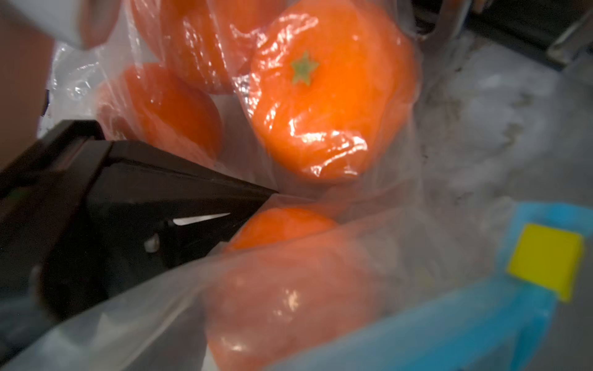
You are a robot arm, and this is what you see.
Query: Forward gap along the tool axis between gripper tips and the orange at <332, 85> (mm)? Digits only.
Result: 10
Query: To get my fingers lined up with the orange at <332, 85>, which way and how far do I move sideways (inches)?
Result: 0.5 right
